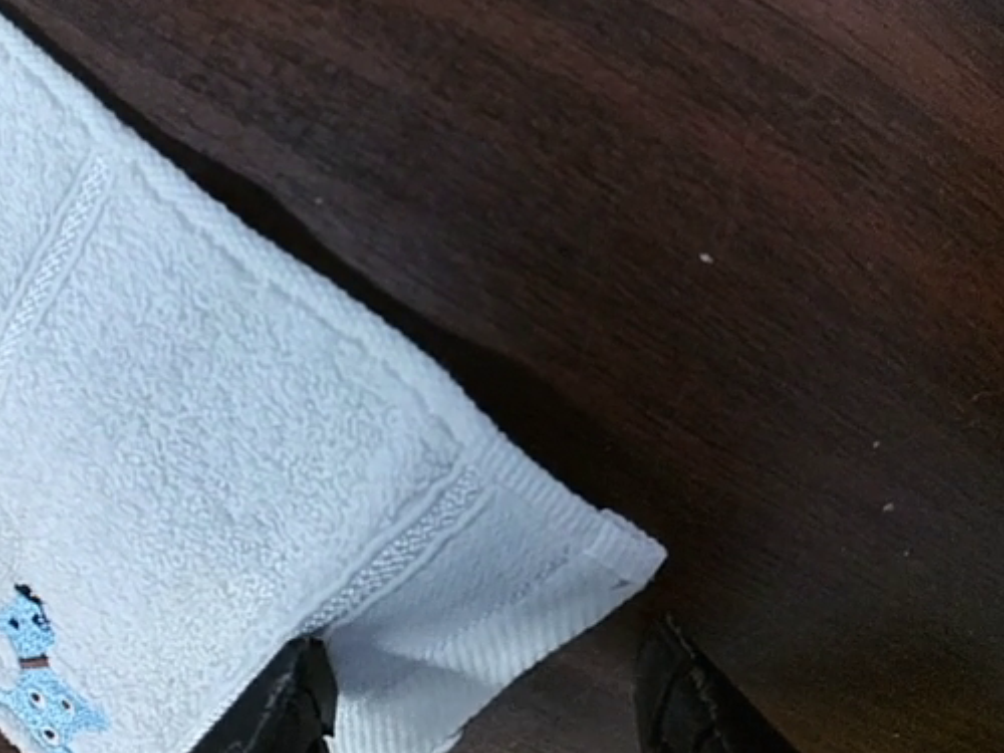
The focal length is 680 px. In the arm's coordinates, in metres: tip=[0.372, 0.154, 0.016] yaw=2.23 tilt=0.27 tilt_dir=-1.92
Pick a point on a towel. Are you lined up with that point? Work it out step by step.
Towel: pixel (133, 458)
Going straight down, the gripper lands at: (488, 665)
Error right in the picture ≈ -0.055 m
Error up in the picture ≈ 0.031 m
Picture right, in the arm's axes = (cos(yaw), sin(yaw)) = (cos(2.23), sin(2.23)) = (-0.612, 0.790)
Picture up, in the arm's axes = (-sin(yaw), cos(yaw)) = (-0.790, -0.612)
Move = error right × picture right + error up × picture up = -0.055 × (-0.612, 0.790) + 0.031 × (-0.790, -0.612) = (0.009, -0.062) m
New position = tip + move = (0.372, 0.154) + (0.009, -0.062) = (0.381, 0.092) m
Distance to move = √(0.009² + (-0.062)²) = 0.063 m
Lined up (within 0.02 m)? 0.063 ≥ 0.02, so no
